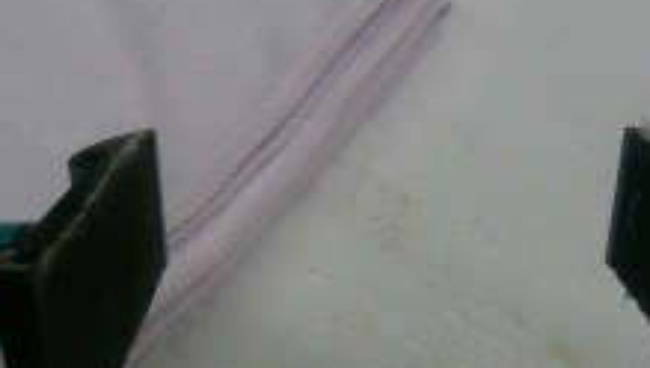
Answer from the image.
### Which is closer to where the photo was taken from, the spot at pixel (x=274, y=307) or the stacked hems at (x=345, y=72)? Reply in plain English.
Should be the spot at pixel (x=274, y=307).

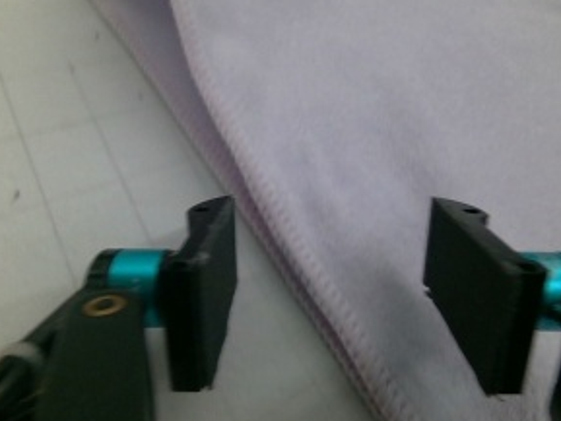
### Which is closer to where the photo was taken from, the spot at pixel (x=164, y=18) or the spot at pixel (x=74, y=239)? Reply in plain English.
Should be the spot at pixel (x=74, y=239).

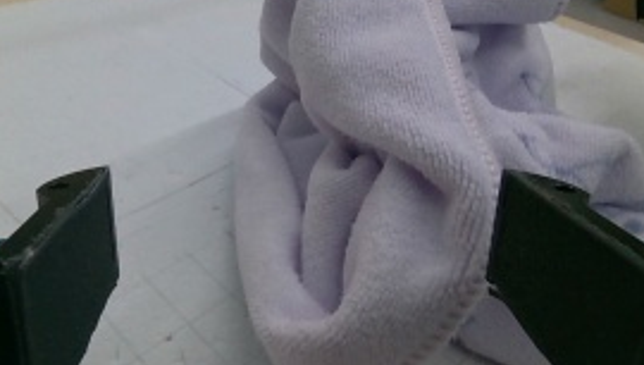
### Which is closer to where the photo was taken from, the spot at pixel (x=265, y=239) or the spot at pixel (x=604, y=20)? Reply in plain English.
Should be the spot at pixel (x=265, y=239).

